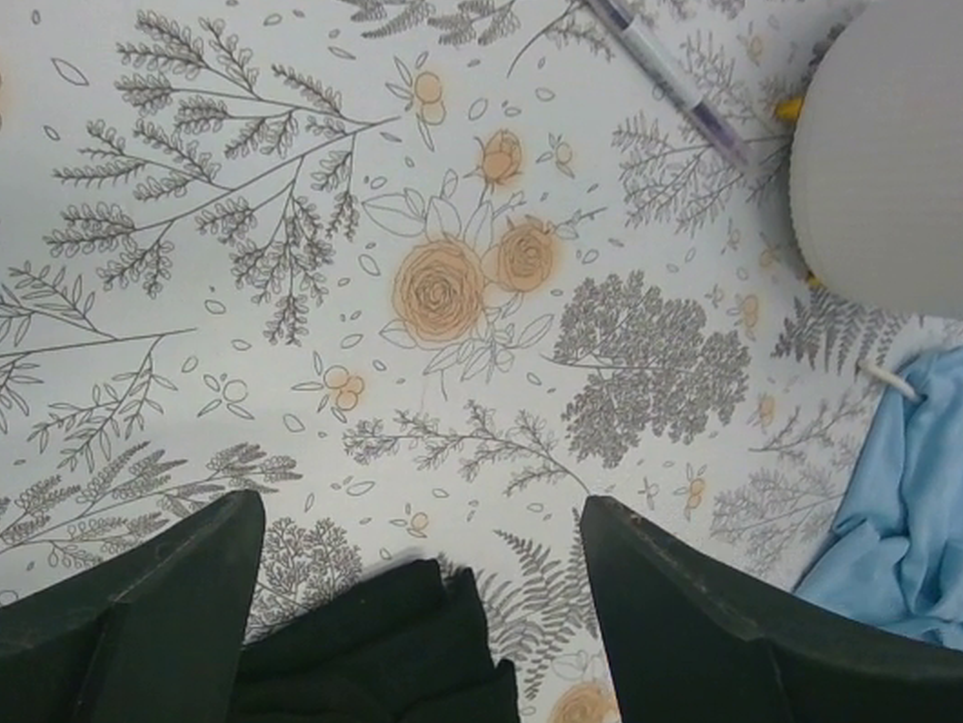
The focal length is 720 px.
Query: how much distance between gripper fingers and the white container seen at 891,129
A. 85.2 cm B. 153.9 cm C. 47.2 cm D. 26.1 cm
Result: D. 26.1 cm
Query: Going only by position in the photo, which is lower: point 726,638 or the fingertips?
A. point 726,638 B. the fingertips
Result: A. point 726,638
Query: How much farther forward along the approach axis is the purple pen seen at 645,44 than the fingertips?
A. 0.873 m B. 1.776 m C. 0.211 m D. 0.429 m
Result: C. 0.211 m
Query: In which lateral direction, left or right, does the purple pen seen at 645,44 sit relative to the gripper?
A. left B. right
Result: B. right
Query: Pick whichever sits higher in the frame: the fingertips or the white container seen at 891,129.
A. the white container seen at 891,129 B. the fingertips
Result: A. the white container seen at 891,129
